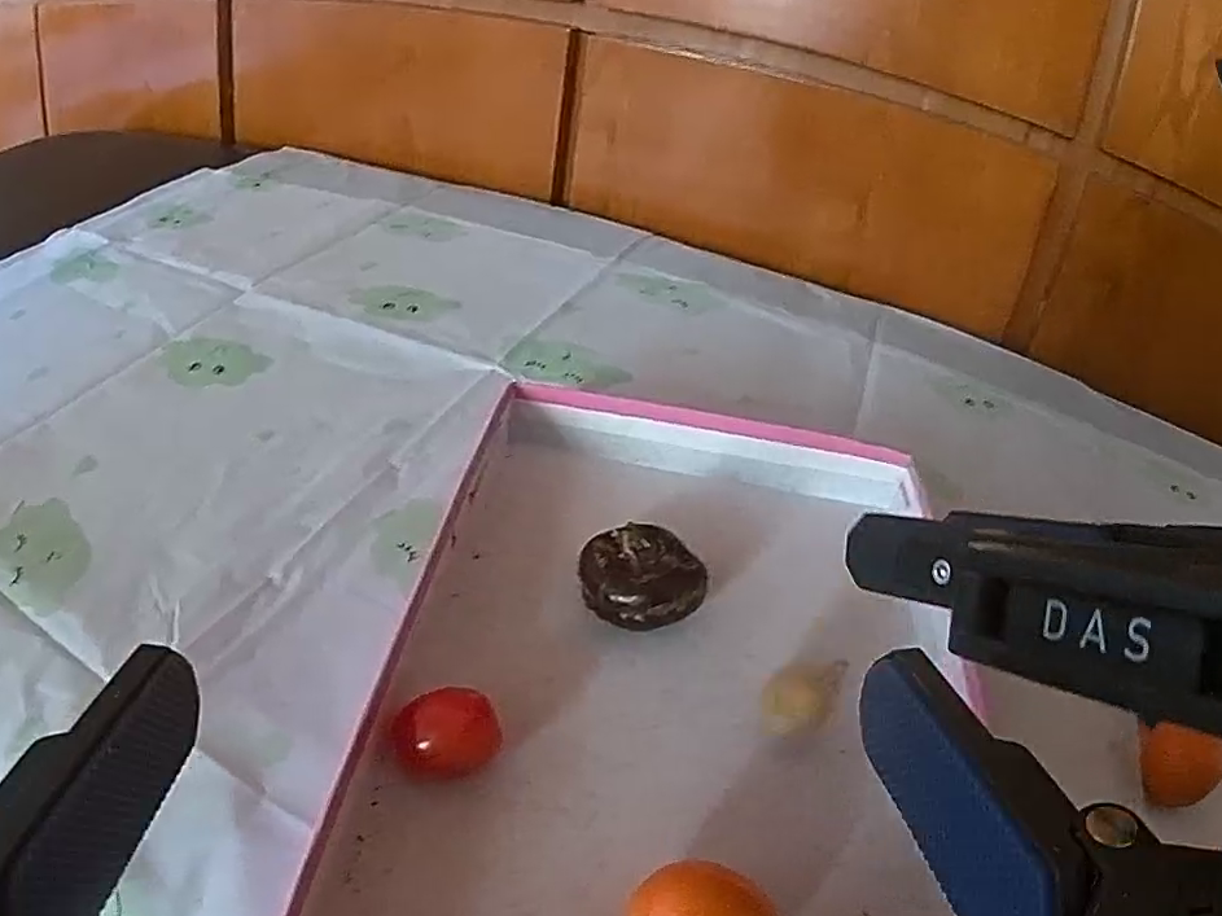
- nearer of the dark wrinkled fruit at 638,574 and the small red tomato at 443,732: the small red tomato
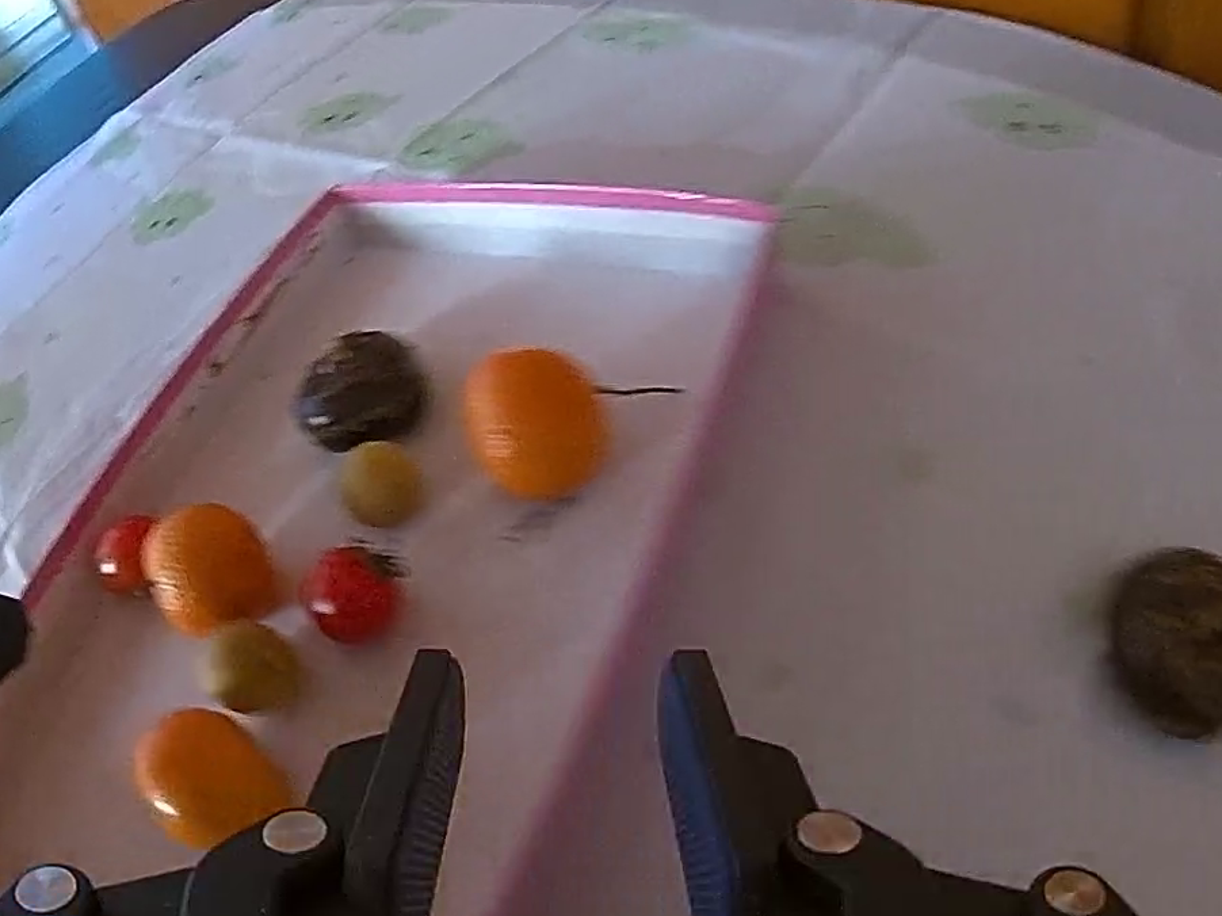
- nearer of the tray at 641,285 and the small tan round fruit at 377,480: the small tan round fruit
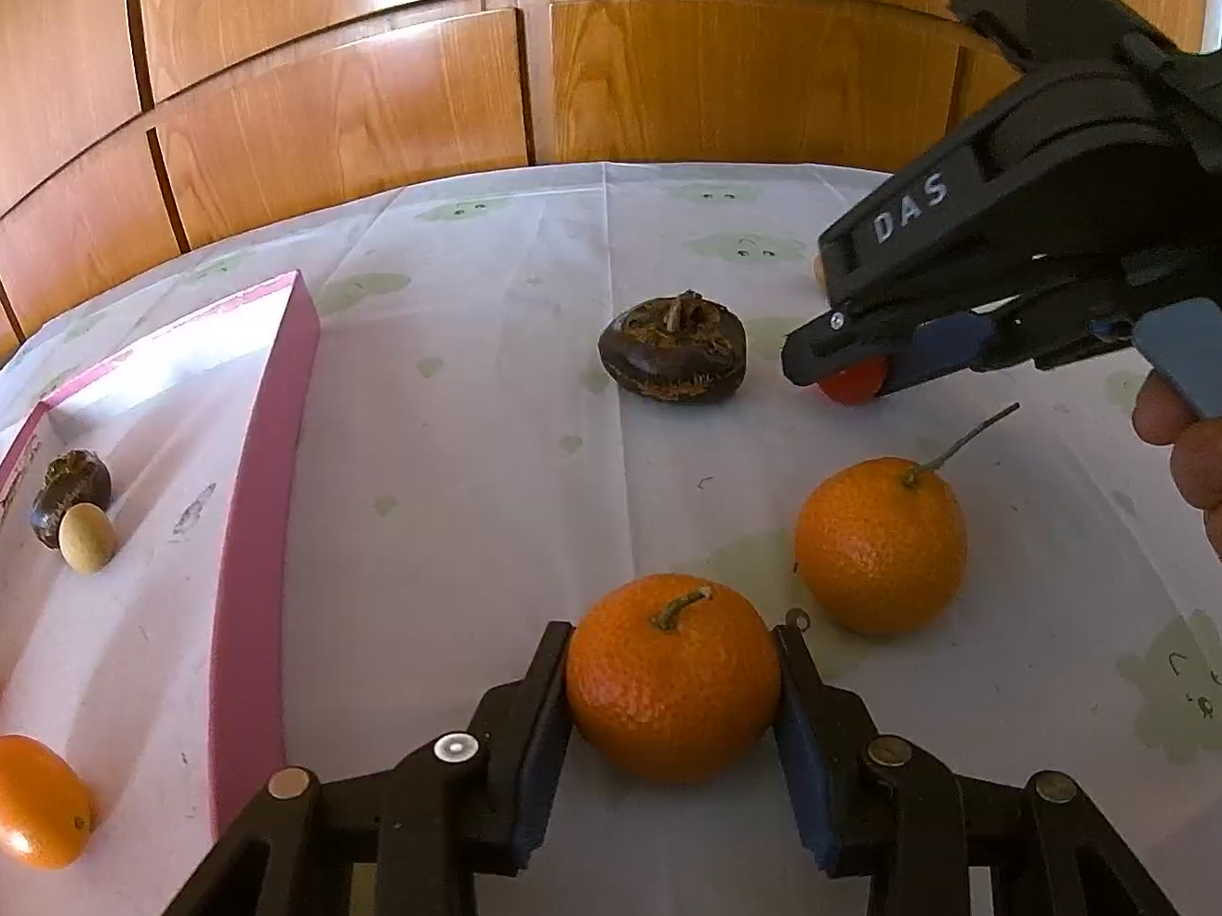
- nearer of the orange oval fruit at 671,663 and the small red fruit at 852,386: the orange oval fruit
